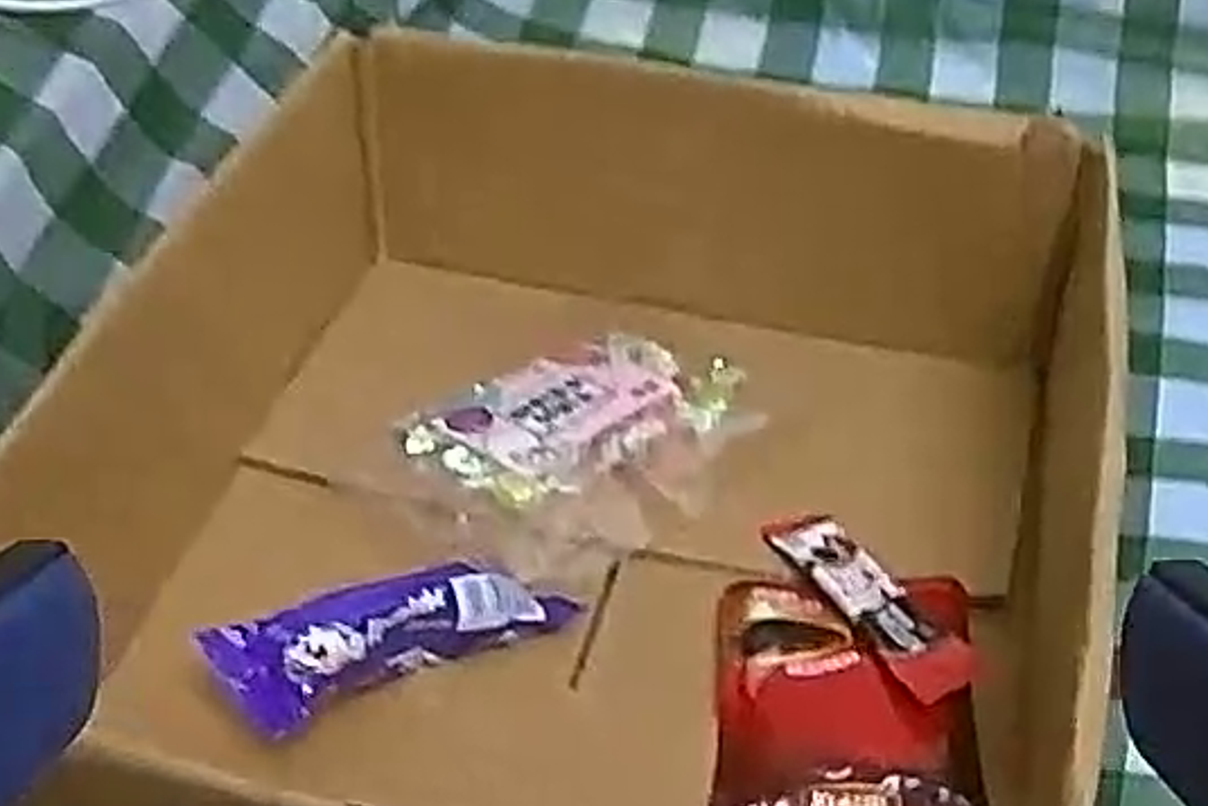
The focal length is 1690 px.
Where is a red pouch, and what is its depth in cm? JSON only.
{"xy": [845, 739], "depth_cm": 44.8}
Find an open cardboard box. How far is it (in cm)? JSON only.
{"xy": [1082, 468], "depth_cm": 44.5}
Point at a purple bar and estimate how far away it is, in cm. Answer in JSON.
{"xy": [382, 637], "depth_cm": 45.8}
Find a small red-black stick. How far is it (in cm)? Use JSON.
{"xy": [856, 581], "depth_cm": 50.0}
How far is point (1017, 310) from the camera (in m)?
0.60
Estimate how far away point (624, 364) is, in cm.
58.6
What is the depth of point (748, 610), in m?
0.50
